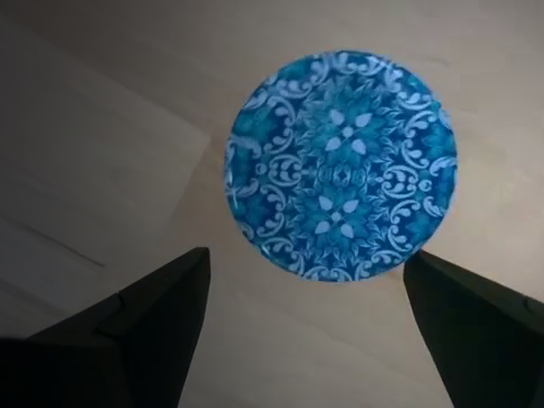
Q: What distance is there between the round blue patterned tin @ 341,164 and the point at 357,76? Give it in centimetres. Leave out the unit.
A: 1.8
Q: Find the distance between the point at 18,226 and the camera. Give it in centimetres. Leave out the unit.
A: 14.1
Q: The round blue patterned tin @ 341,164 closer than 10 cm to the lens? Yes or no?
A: yes
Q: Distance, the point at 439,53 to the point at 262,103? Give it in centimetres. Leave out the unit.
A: 7.7
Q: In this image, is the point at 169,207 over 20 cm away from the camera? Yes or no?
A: no
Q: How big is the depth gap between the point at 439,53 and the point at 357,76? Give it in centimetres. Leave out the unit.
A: 4.5
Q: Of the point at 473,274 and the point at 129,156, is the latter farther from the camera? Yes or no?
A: yes
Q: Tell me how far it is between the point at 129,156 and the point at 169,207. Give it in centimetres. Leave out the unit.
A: 2.3
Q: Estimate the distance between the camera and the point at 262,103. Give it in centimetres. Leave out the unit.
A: 7.7
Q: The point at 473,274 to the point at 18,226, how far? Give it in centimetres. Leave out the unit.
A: 15.5
